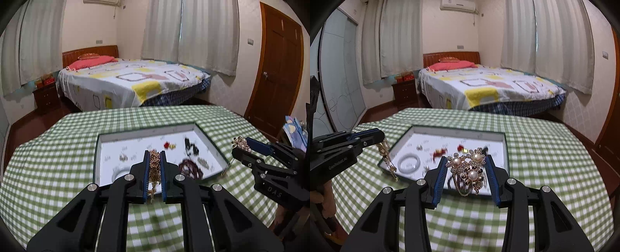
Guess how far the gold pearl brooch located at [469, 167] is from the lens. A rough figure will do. roughly 11 cm
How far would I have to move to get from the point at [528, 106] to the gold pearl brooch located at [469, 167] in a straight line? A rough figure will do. roughly 95 cm
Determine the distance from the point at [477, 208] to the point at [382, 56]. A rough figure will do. roughly 262 cm
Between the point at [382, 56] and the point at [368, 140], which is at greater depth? the point at [382, 56]
